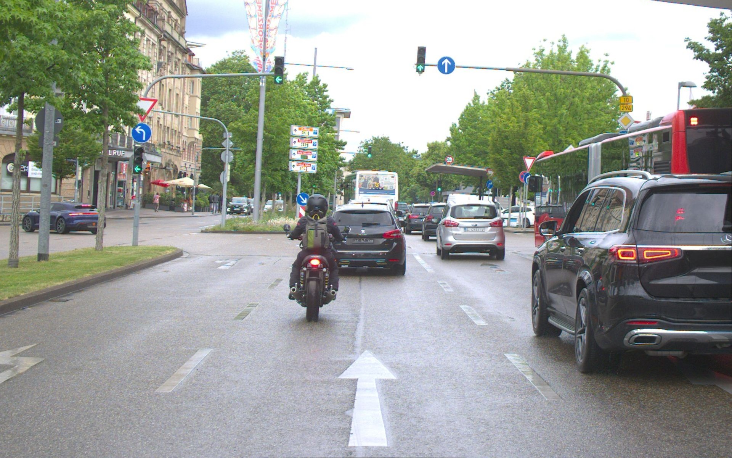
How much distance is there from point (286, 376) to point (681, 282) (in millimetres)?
3509

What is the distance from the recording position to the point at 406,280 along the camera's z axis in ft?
83.9

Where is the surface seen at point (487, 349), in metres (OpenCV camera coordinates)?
(1.32, 1.32, 13.88)

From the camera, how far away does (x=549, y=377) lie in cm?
1163

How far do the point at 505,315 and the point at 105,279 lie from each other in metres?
7.79

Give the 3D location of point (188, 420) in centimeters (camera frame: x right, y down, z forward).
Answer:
(-123, 137, 921)

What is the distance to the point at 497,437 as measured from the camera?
8.73 m

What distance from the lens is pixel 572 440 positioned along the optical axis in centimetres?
857

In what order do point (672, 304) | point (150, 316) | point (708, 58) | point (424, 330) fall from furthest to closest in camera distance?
point (708, 58) > point (150, 316) > point (424, 330) > point (672, 304)

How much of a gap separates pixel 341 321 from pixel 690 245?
6946mm

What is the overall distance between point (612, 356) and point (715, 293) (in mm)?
1105

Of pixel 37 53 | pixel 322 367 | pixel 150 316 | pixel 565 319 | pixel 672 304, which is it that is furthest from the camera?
pixel 37 53

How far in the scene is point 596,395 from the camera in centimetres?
1076

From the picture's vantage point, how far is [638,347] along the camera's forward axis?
34.7ft

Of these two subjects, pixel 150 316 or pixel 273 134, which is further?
pixel 273 134

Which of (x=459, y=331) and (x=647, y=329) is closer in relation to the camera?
(x=647, y=329)

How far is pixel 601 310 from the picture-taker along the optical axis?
1096cm

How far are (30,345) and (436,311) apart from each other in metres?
6.62

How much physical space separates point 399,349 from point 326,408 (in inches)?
153

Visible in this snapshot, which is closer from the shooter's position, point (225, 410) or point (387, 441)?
point (387, 441)

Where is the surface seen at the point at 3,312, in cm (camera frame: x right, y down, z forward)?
(-446, 108, 1615)

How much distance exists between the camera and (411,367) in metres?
12.3

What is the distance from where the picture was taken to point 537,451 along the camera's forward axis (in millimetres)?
8201
